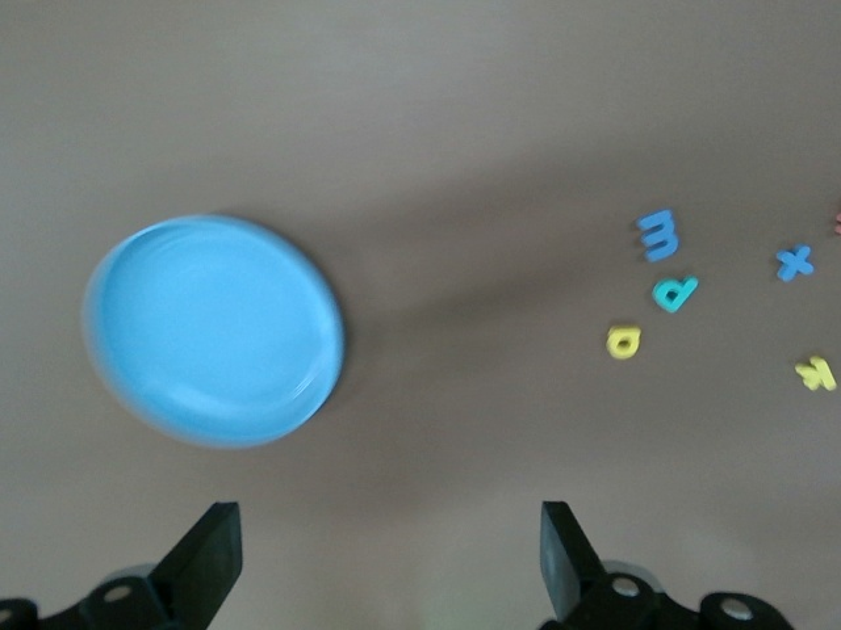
Determine the lateral and vertical displacement of the end effector required to align it with the blue plate at (214, 335) in the tool frame. I need it in inches.
Answer:
Left by 6.5 inches, up by 1.1 inches.
distance camera the blue plate at (214, 335)
I need it in inches.
Answer:
16.7 inches.
